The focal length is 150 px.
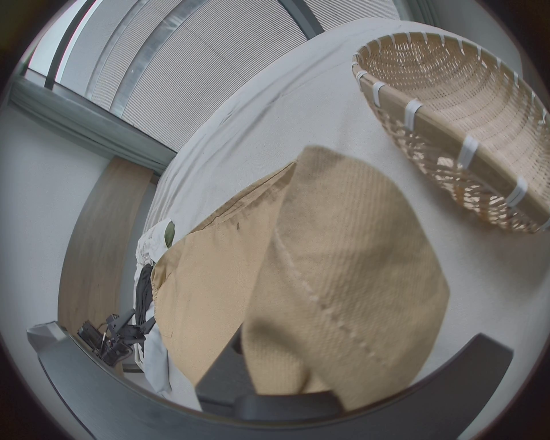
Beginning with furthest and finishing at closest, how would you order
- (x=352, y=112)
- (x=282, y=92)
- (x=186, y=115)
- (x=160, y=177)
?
(x=160, y=177) > (x=186, y=115) > (x=282, y=92) > (x=352, y=112)

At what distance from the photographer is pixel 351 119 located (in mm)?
165

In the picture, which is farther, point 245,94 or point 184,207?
point 245,94

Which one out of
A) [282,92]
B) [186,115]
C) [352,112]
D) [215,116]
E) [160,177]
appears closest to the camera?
[352,112]

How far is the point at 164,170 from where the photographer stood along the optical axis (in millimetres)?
1038

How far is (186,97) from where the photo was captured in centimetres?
74.9

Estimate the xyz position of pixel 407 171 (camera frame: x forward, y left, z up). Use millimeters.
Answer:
(107, -127, 47)

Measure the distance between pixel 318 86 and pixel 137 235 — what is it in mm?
1286

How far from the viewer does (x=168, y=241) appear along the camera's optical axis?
1.335 ft

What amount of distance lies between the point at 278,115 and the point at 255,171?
5.77 inches

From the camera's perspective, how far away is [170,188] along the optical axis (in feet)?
2.11

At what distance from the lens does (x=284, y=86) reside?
1.043 ft

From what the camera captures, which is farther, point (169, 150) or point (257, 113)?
point (169, 150)

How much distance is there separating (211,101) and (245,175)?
3.333ft

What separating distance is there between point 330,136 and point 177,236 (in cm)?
44.8

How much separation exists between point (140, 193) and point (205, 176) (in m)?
1.03

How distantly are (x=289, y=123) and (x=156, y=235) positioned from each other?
0.53m

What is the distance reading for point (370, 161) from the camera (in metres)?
0.13

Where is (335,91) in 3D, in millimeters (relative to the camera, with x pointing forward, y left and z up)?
(202, -111, 231)

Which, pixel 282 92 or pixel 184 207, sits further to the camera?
pixel 184 207

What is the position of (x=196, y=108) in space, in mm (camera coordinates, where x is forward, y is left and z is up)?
(836, 562, 806)

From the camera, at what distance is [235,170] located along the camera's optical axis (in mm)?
294

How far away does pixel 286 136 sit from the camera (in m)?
0.23
